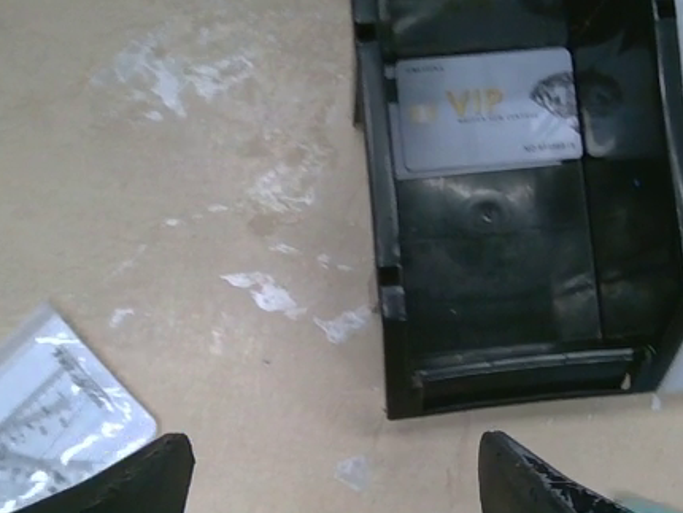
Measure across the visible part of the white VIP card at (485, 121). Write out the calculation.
True size ≈ 5.6 cm
Endpoints: (479, 55), (490, 170)
Size in the image = √((490 - 479)² + (170 - 55)²) = 116 px
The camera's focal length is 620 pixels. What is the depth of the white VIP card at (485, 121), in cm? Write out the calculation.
Distance from the camera = focal length × true size / size in the image = 620 × 5.6 / 116 = 29.9 cm
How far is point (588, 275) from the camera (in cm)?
29.7
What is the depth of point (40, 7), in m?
0.299
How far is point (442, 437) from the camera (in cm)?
29.7
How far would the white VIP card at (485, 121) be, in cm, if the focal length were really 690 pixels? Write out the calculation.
Distance from the camera = focal length × true size / size in the image = 690 × 5.6 / 116 = 33.3 cm
